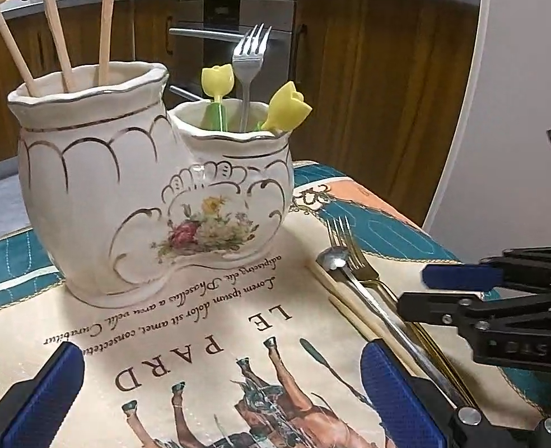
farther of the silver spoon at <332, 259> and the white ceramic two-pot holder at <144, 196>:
silver spoon
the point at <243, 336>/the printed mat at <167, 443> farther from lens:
point at <243, 336>
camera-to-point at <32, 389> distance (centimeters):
6.7
